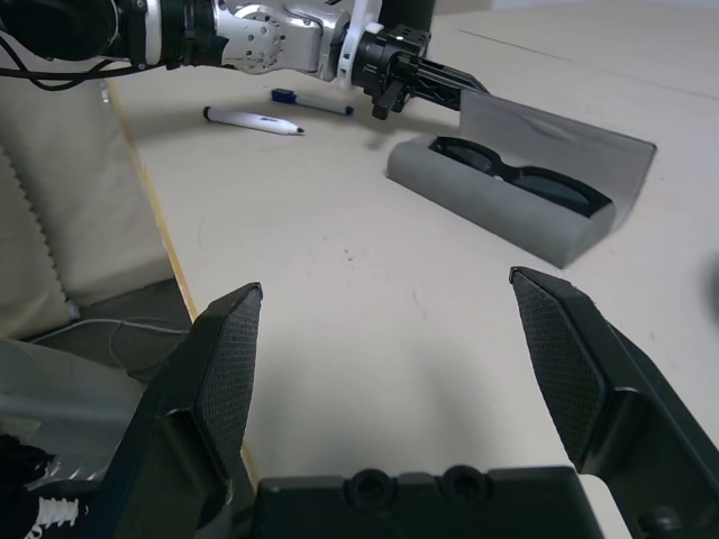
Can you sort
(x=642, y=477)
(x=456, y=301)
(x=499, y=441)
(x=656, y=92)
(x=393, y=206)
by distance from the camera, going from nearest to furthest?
(x=642, y=477) → (x=499, y=441) → (x=456, y=301) → (x=393, y=206) → (x=656, y=92)

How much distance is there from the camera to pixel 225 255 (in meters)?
0.27

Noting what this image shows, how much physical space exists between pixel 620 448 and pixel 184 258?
240mm

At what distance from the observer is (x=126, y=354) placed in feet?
3.42

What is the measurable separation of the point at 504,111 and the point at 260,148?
0.20 m

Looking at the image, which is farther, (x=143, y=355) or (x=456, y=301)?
(x=143, y=355)

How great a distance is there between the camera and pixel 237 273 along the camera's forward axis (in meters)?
0.26

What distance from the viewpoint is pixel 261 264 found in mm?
261

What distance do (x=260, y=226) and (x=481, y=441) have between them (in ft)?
0.62

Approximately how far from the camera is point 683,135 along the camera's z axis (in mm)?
413

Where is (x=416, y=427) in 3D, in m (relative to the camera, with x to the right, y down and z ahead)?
(0.026, 0.066, 0.183)

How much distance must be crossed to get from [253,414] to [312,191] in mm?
184

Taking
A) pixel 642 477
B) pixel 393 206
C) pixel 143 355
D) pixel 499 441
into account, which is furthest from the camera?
pixel 143 355

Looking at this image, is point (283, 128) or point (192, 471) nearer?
point (192, 471)

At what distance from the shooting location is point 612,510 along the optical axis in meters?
0.16

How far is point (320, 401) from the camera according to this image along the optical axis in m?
0.19

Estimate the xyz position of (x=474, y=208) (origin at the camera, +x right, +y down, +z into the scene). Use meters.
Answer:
(0.079, -0.040, 0.289)

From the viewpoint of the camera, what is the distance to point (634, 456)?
7.9 centimetres

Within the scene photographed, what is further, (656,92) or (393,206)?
(656,92)

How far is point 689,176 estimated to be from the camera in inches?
13.87

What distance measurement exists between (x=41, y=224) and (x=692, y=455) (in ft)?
4.04

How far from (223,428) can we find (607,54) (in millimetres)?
737

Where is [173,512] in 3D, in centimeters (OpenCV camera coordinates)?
(-3.2, 4.3, 7.7)
